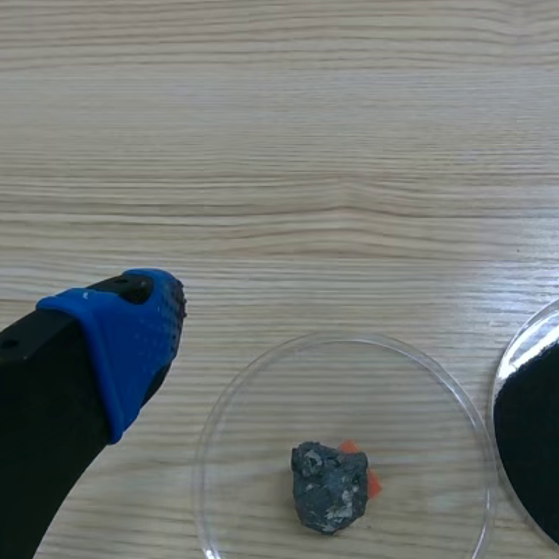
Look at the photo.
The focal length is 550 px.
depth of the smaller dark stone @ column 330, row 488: 6 inches
